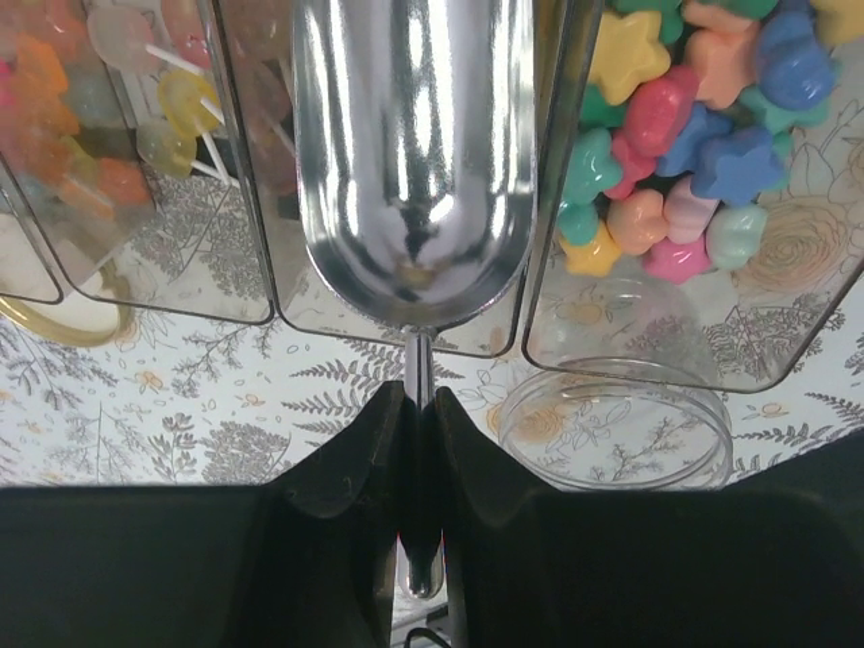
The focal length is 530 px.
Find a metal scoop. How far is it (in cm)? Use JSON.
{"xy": [415, 88], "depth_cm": 10.0}
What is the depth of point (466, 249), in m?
0.11
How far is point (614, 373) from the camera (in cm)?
24.9
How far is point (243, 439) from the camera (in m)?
0.35
